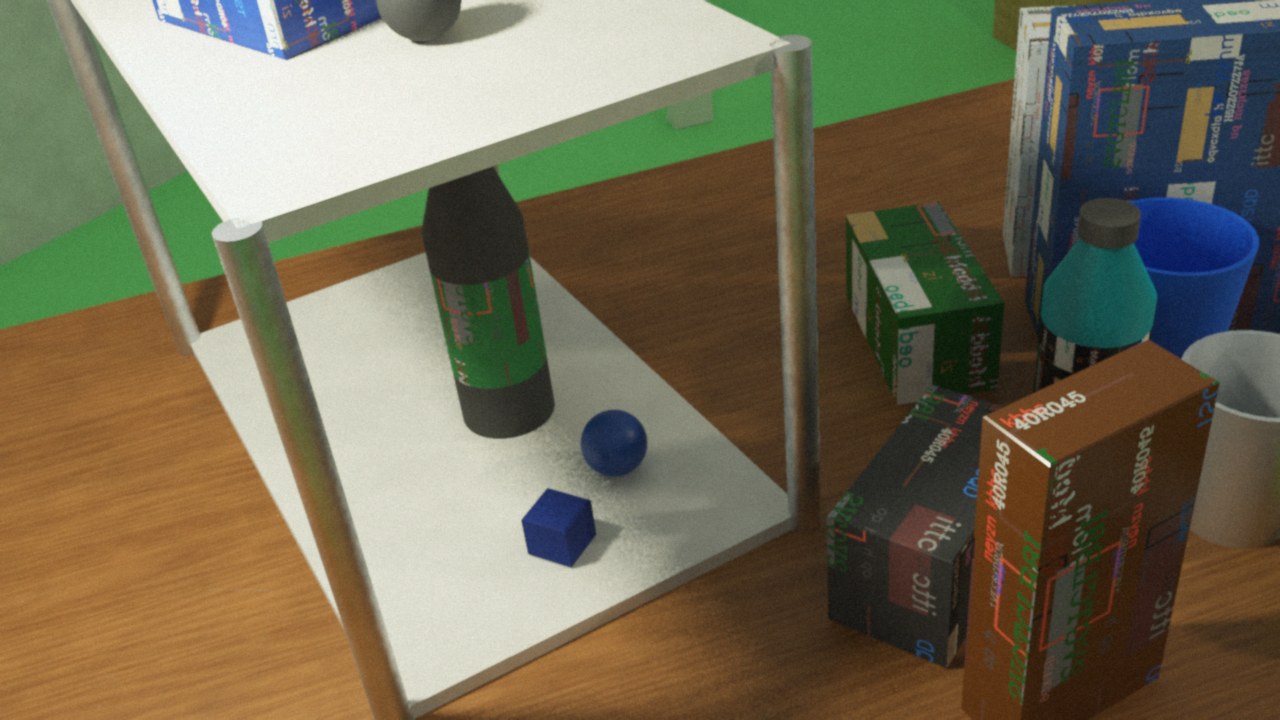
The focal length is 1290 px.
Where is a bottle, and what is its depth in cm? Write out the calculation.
Position in the image: (488, 305)
Endpoints: (440, 315), (536, 294)
Size in the image = sqrt((536 - 440)^2 + (315 - 294)^2) = 98 px
Actual size ≈ 5.8 cm
Depth = focal length * actual size / size in the image = 1290 * 5.8 / 98 = 76.3 cm
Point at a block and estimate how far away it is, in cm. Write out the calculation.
Position in the image: (559, 527)
Endpoints: (524, 516), (593, 537)
Size in the image = sqrt((593 - 524)^2 + (537 - 516)^2) = 72 px
Actual size ≈ 4.1 cm
Depth = focal length * actual size / size in the image = 1290 * 4.1 / 72 = 73.5 cm
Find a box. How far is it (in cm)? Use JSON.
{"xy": [923, 302], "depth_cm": 78.6}
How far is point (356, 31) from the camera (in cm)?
63.4
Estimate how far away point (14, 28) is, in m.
2.457
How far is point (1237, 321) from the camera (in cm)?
82.6
